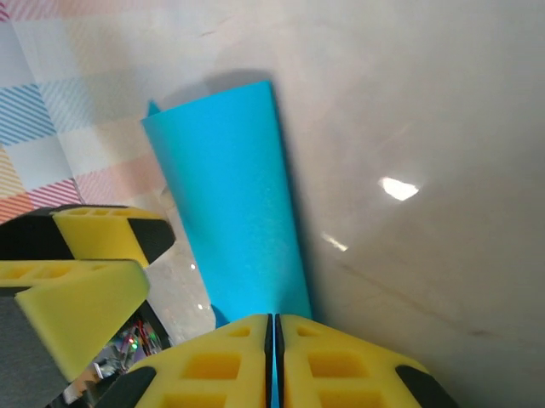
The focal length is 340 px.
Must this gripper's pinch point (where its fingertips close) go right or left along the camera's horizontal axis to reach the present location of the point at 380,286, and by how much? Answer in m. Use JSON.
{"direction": "right", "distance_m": 0.021}

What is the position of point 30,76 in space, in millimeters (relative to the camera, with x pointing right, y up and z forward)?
(-369, 199, 513)

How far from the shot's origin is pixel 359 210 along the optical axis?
0.07 metres

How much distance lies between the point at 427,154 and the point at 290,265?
4.9cm

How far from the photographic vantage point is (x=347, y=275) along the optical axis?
7.6cm

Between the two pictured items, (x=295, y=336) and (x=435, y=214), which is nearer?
(x=435, y=214)

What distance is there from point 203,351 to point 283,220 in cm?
3.5

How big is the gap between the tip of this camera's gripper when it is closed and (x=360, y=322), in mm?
26

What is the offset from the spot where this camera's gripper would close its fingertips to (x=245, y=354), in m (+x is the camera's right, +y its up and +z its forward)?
(-0.006, 0.005, -0.025)

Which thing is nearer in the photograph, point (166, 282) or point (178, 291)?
point (178, 291)

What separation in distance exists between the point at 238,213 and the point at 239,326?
28mm

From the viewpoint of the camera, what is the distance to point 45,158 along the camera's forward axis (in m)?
0.57

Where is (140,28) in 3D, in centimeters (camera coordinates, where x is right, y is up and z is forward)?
(-4.5, 6.1, 11.5)

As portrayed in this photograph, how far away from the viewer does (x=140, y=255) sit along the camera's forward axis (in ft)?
0.60

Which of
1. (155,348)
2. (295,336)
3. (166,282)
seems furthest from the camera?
(155,348)

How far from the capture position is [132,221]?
0.584 feet

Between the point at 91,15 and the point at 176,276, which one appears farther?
the point at 176,276

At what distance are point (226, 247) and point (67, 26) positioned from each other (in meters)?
0.18

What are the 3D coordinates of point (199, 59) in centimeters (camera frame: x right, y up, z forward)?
(-1.9, 4.0, 9.1)

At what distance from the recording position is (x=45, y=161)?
0.58 meters

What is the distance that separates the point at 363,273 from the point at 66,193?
680 millimetres

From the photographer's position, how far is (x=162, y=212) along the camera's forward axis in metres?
0.18

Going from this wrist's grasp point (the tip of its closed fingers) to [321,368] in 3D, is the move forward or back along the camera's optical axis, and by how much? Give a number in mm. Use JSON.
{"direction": "back", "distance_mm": 21}

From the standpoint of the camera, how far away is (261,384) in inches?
2.30

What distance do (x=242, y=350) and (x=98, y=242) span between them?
140 millimetres

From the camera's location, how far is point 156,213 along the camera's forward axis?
0.642 feet

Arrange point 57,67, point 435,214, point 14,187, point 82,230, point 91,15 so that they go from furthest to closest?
1. point 14,187
2. point 57,67
3. point 82,230
4. point 91,15
5. point 435,214
